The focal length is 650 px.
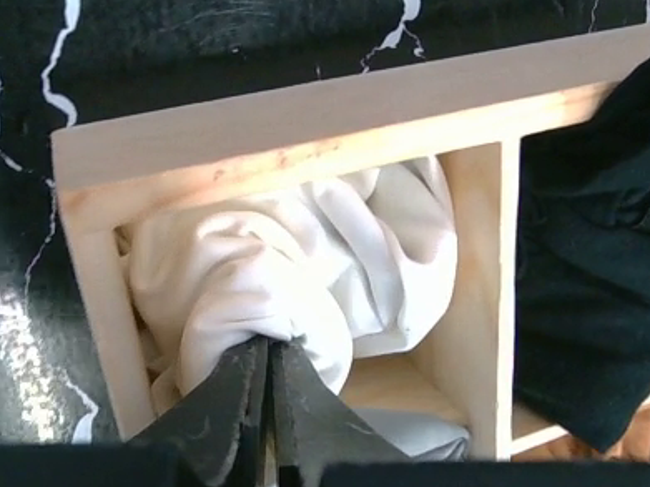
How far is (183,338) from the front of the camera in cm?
11.2

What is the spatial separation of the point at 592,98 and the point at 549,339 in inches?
2.19

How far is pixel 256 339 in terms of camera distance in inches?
4.58

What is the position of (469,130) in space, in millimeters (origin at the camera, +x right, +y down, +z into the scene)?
(25, -20, 115)

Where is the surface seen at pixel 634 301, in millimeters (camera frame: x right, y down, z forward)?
(70, 13, 151)

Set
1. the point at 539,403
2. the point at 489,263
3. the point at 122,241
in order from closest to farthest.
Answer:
1. the point at 122,241
2. the point at 489,263
3. the point at 539,403

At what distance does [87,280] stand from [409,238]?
0.063 meters

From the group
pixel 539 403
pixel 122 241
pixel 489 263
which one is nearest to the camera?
pixel 122 241

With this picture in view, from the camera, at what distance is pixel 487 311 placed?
13.6cm

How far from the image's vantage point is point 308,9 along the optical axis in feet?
0.496

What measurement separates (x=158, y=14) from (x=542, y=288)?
104mm

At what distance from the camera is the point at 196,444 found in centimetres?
7.8

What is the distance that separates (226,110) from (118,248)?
0.108ft

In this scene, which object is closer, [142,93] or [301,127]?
[301,127]

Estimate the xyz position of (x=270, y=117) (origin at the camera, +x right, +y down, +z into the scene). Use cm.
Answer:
(-1.0, -2.3, 11.6)

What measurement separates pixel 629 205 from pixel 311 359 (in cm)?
7.1

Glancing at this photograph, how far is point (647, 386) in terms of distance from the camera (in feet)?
0.493

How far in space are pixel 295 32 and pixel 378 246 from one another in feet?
0.192

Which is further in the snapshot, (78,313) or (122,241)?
(78,313)

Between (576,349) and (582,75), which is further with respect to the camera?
(576,349)

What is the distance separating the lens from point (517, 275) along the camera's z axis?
145 mm

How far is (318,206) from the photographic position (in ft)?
0.409

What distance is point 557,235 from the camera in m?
0.138
